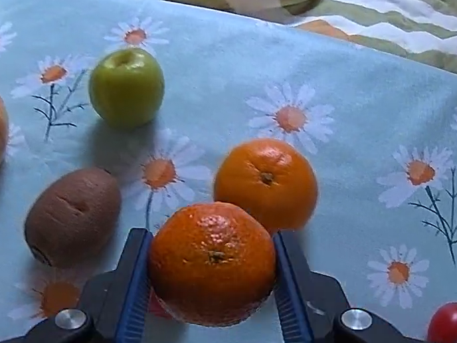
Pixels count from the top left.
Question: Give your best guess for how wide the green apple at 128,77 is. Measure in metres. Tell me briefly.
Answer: Width-wise, the green apple at 128,77 comes in at 0.050 metres.

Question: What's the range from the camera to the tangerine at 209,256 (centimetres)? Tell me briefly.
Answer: The tangerine at 209,256 is at a depth of 10.0 centimetres.

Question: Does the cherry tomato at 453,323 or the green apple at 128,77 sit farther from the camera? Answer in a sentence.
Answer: From the camera's viewpoint, the farther of the cherry tomato at 453,323 and the green apple at 128,77 is the green apple.

